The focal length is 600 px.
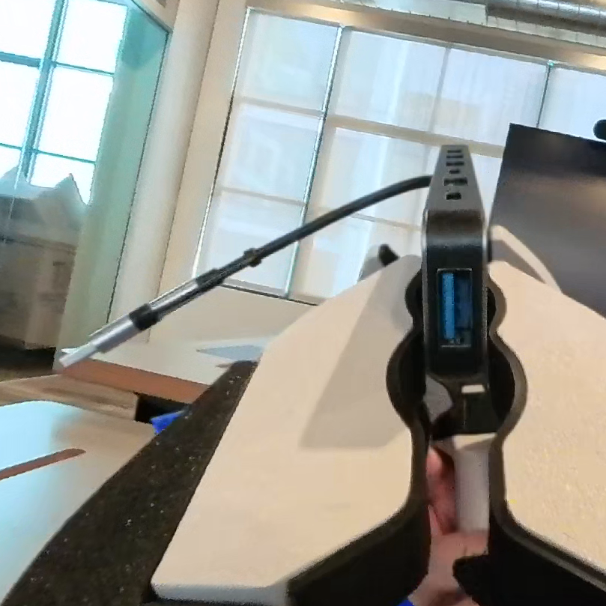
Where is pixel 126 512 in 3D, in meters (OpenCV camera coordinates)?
(-0.019, 0.025, 0.078)

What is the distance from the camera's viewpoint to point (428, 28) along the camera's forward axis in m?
4.267

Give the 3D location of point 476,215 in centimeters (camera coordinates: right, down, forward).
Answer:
(2.9, -1.4, 9.6)

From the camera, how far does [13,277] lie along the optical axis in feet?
14.082

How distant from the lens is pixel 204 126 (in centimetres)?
476.7

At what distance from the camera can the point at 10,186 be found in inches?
172.92

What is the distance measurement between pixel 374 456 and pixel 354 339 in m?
0.026

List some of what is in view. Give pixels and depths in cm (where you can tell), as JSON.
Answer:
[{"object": "black USB hub", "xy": [455, 239], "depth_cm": 9.5}, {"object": "blue port", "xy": [457, 309], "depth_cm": 9.7}, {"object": "free silver plug", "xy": [108, 332]}]

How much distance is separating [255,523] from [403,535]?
0.056ft

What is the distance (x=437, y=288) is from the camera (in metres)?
0.097

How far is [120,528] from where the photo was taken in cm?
7.6

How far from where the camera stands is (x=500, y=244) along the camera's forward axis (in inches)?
6.53

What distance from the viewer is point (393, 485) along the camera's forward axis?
0.073 metres
